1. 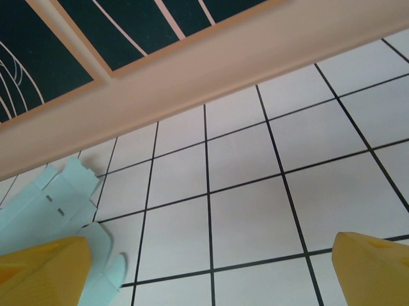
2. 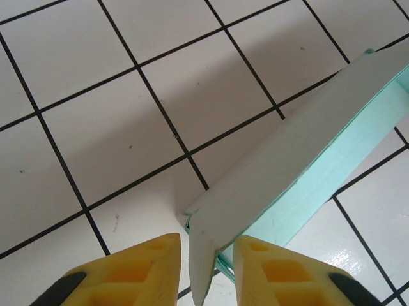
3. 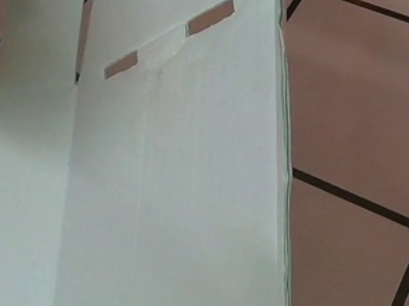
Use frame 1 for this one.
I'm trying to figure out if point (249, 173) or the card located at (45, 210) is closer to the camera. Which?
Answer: point (249, 173)
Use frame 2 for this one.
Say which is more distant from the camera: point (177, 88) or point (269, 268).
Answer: point (177, 88)
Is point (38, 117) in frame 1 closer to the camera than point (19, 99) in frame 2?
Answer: No
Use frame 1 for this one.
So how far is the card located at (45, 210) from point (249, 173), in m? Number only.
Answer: 0.382
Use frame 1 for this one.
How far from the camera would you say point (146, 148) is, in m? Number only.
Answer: 0.462
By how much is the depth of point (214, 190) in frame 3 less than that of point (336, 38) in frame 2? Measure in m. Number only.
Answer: 0.133
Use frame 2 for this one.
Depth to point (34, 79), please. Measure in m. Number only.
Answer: 0.233
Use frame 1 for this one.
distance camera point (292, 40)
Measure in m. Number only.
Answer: 0.416
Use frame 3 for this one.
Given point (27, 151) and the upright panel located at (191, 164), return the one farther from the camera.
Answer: point (27, 151)
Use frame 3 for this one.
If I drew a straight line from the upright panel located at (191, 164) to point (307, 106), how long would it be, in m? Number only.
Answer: 0.106
